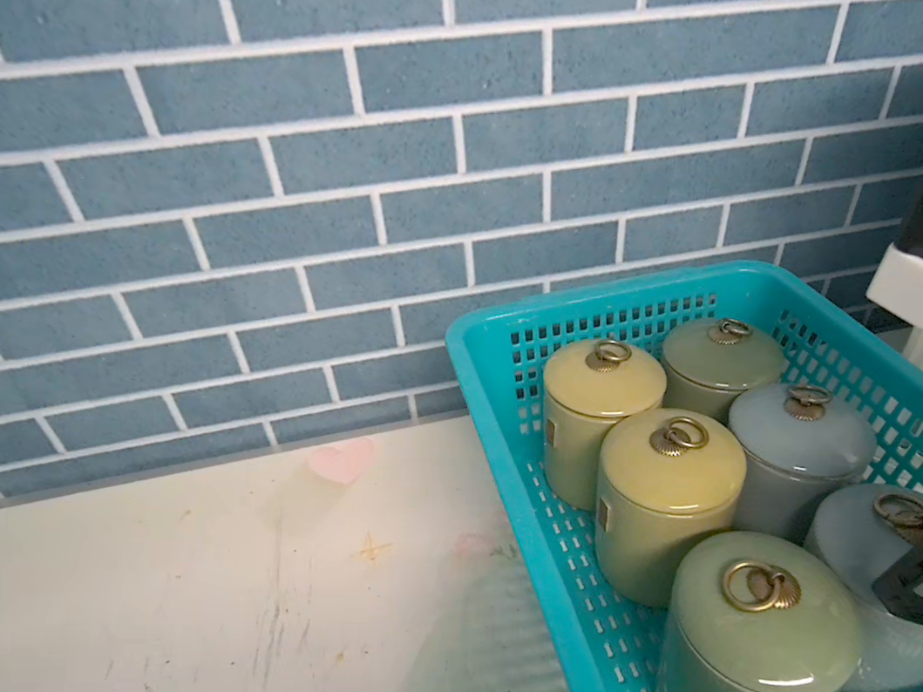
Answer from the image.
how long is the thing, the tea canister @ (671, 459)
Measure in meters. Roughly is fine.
0.11 meters

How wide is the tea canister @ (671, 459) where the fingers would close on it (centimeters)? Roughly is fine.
7 centimeters

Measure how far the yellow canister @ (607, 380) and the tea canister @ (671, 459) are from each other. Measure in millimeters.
75 millimeters

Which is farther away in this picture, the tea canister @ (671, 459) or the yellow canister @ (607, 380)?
The yellow canister

